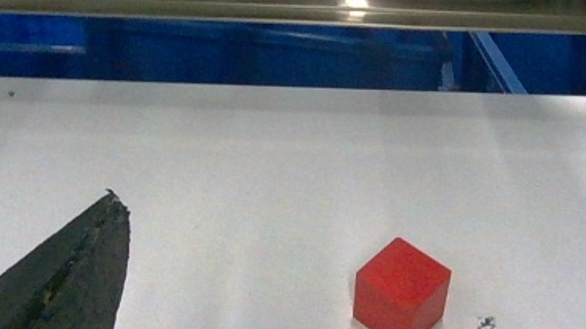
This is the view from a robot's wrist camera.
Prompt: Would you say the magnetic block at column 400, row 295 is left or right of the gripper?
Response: It's right for the magnetic block at column 400, row 295.

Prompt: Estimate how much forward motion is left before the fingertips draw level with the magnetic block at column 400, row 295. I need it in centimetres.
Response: 14cm more.

